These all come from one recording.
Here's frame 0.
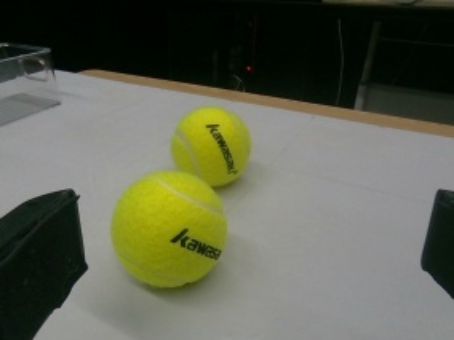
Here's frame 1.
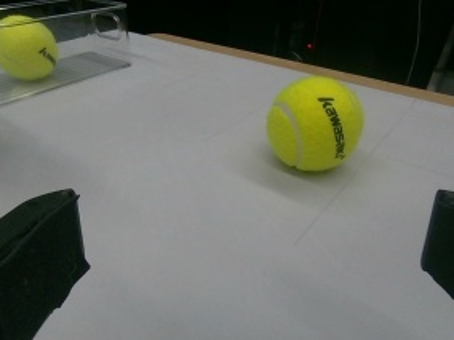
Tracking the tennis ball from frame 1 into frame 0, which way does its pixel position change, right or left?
Left.
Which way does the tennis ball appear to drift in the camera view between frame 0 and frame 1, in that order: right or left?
Right.
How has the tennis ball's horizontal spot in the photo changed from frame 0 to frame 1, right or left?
Right.
